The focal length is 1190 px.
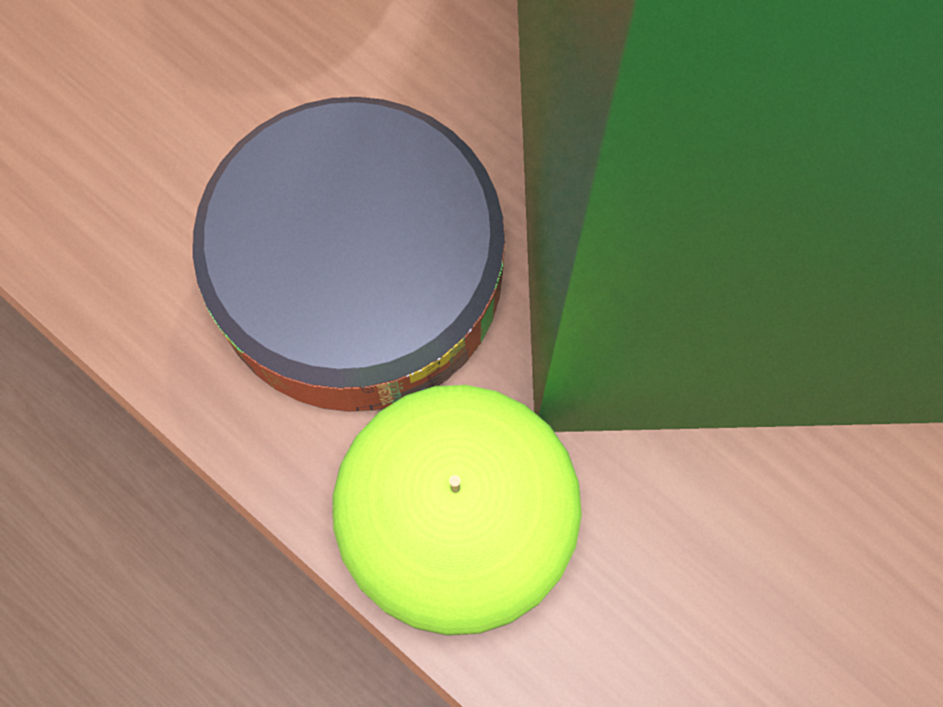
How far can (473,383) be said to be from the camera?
0.34m

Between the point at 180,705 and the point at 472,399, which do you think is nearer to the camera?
the point at 472,399

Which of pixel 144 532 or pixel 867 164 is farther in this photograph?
pixel 144 532

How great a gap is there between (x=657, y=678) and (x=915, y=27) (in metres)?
0.22

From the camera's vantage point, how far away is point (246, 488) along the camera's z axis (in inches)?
13.17

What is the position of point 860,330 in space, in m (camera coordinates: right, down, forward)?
(0.082, -0.005, 0.251)

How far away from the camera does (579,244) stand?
0.20m

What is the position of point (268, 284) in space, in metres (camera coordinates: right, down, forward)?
(-0.054, -0.018, 0.315)

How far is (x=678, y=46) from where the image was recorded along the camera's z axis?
140 mm

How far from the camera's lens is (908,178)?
0.18 m

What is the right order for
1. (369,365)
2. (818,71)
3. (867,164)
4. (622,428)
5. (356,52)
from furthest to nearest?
(356,52)
(622,428)
(369,365)
(867,164)
(818,71)

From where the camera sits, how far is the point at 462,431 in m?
0.28

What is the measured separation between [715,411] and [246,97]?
0.569 ft

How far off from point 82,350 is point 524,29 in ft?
0.52

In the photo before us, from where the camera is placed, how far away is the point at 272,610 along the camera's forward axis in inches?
36.03

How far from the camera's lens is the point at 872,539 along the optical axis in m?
0.33

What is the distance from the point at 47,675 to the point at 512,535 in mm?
737

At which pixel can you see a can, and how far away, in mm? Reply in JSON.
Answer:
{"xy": [351, 252], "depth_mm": 317}
